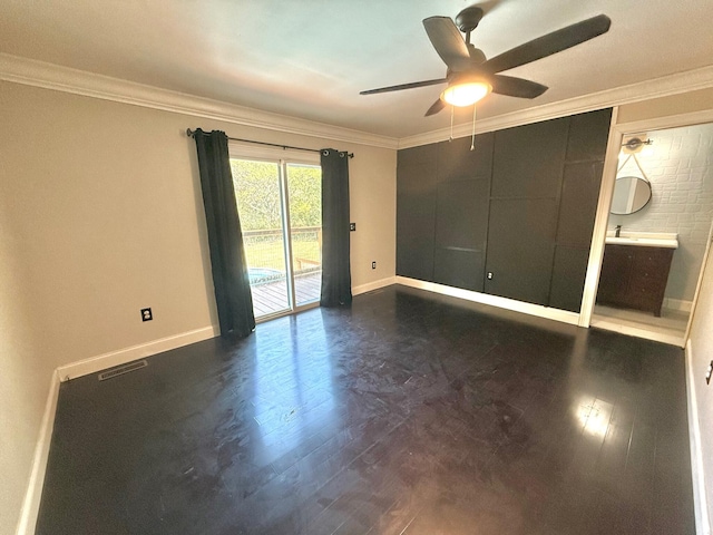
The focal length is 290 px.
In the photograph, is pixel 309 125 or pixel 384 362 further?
pixel 309 125

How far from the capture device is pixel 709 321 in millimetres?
2000

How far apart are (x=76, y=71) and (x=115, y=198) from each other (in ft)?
3.03

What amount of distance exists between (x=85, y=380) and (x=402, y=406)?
2607 mm

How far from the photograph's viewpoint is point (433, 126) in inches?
155

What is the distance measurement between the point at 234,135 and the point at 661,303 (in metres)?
5.15

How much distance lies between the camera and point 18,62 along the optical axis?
1974mm

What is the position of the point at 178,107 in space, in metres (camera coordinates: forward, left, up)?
(2.67, 1.63, 1.46)

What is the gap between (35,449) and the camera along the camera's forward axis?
159 centimetres

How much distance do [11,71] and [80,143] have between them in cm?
50

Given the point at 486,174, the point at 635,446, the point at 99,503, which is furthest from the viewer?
the point at 486,174

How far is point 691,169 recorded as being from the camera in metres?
3.44

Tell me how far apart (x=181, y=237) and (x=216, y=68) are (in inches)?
60.7

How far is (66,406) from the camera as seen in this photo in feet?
6.95

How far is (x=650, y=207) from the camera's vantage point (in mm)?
3766

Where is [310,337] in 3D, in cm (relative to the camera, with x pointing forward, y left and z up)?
(319, 51, -76)

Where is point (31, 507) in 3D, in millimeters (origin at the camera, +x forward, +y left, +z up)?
(1329, 1481, -1095)

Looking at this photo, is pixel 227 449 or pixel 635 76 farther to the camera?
pixel 635 76

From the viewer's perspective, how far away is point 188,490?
4.86 feet

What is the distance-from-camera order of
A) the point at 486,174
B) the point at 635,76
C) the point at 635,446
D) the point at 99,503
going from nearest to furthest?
the point at 99,503
the point at 635,446
the point at 635,76
the point at 486,174

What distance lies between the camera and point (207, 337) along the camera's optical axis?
124 inches

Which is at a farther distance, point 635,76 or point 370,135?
point 370,135

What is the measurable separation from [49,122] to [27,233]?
2.76 feet
